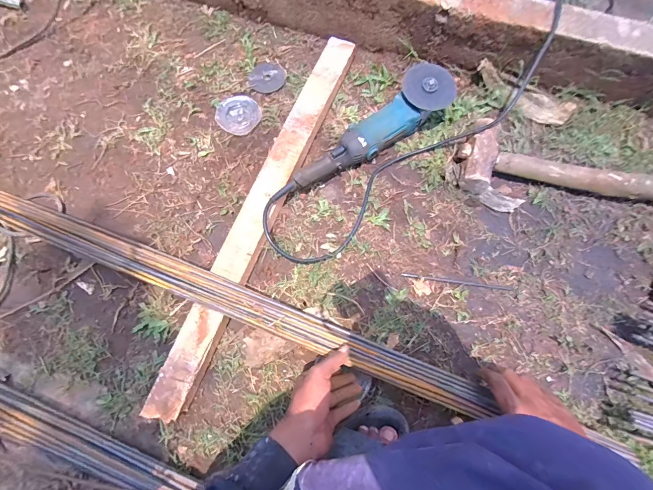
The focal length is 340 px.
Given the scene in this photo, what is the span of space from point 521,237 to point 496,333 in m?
0.180

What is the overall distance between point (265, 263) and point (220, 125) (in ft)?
0.995

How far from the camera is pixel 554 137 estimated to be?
2.134 ft

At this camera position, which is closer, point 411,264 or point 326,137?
point 411,264

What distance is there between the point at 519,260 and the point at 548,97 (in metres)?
0.349

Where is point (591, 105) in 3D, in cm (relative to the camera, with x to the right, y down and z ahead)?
(51.4, -26.9, 65.0)

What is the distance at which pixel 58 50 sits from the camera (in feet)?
2.398

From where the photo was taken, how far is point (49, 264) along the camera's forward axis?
23.74 inches

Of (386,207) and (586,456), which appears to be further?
(386,207)

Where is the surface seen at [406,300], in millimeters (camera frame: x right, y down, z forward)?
(138, 94, 576)

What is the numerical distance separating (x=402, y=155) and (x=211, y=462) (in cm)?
61.7

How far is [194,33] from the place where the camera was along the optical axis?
0.743 m

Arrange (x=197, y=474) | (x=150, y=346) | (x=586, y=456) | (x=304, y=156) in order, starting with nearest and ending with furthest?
1. (x=586, y=456)
2. (x=197, y=474)
3. (x=150, y=346)
4. (x=304, y=156)

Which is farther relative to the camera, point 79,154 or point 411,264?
point 79,154

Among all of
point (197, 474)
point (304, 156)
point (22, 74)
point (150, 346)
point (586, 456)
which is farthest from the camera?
point (22, 74)

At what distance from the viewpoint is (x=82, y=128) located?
0.678 meters

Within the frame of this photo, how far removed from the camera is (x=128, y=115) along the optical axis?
684 mm

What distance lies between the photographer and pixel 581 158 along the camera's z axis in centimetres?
63.9

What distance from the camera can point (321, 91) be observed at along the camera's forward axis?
0.652 meters

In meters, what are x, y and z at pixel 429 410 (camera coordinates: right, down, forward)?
(0.164, 0.262, 0.532)

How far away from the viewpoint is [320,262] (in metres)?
0.589

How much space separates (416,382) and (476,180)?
35.2 centimetres
